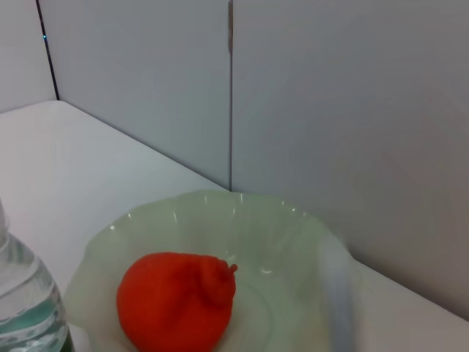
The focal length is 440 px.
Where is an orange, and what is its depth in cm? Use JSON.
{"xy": [175, 301], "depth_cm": 31.7}
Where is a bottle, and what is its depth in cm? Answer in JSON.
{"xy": [22, 301], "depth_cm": 22.3}
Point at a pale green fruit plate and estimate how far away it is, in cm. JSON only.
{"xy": [285, 226], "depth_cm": 40.9}
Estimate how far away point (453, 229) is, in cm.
35.6
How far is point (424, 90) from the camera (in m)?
0.327
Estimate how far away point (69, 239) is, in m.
0.457
